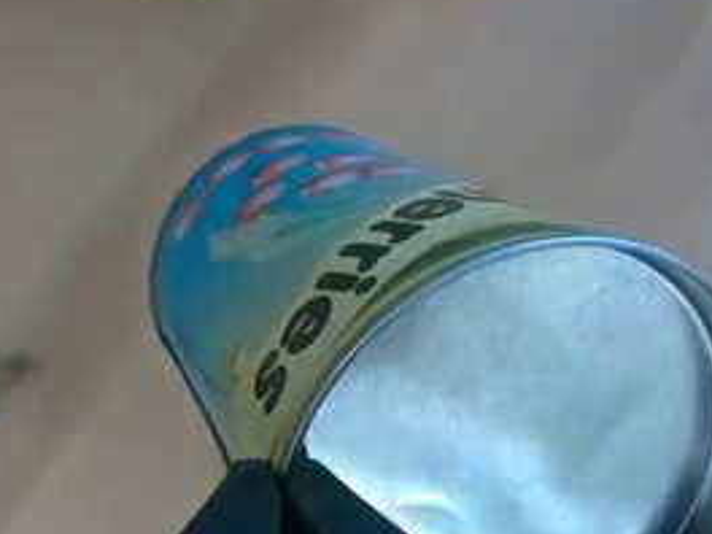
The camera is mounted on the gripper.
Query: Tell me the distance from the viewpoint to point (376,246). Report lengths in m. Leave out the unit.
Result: 0.117
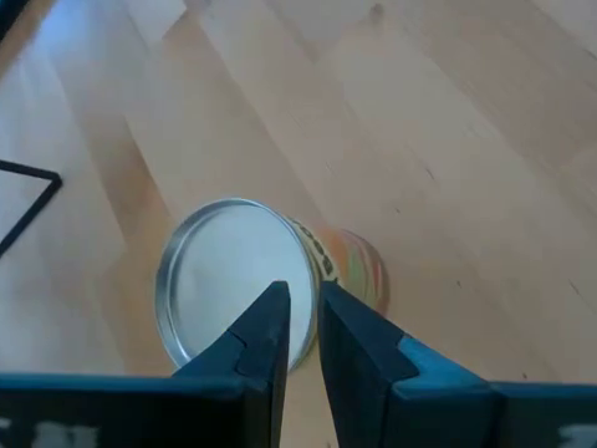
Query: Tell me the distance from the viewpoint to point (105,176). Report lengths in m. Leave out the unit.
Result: 0.321
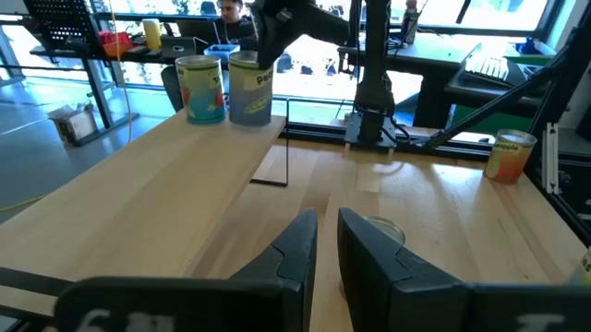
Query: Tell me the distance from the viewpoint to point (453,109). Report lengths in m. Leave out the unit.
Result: 1.070
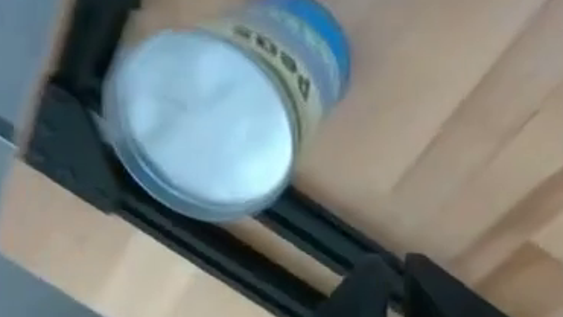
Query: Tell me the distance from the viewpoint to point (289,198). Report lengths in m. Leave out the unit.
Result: 0.281
